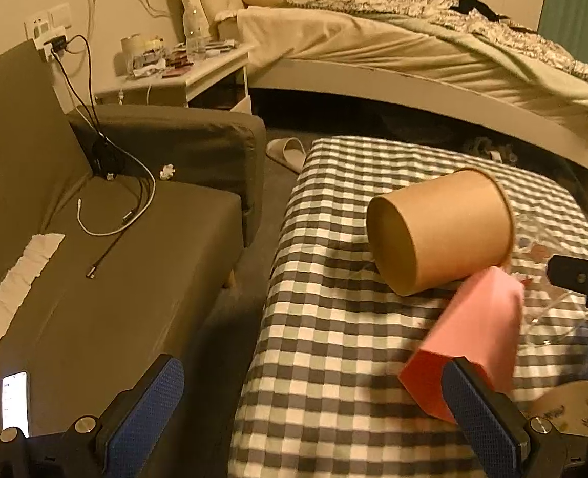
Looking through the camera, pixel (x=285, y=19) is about 41.2 inches away.
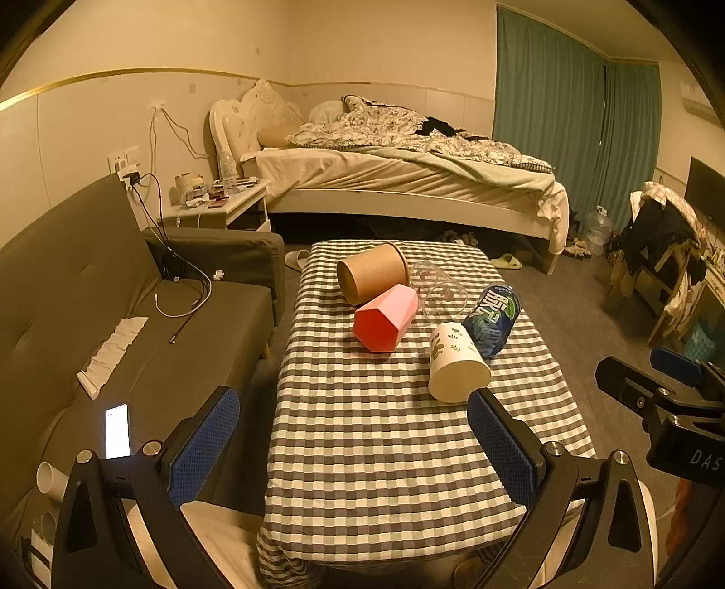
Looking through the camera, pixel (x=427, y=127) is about 61.8 inches away.
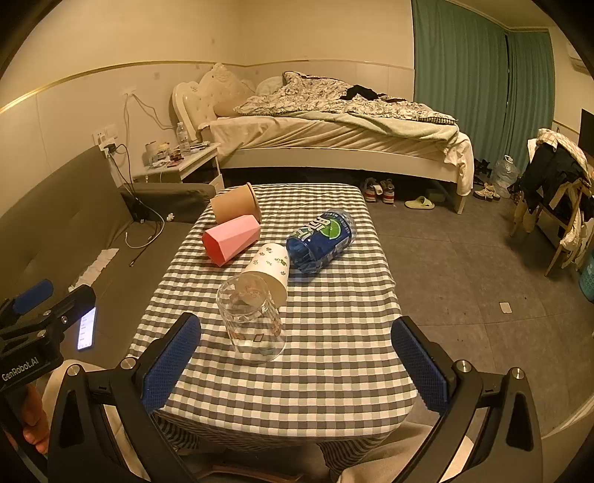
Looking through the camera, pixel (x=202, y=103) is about 55.5 inches away.
